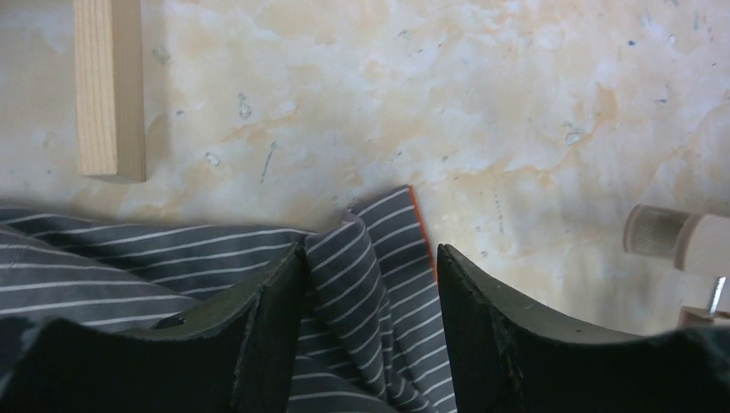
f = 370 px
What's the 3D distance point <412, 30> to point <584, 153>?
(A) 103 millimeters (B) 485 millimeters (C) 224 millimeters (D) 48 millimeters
(A)

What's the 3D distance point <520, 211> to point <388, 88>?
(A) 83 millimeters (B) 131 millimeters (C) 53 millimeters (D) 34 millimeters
(A)

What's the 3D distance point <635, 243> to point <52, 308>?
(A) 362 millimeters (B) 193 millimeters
(B)

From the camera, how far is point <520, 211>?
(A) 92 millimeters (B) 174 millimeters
(B)

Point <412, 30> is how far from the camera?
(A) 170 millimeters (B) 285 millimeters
(A)

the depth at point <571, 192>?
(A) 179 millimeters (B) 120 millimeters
(A)

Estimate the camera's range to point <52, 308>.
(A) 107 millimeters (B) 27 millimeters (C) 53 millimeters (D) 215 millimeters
(A)

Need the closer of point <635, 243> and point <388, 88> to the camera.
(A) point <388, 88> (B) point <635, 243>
(B)

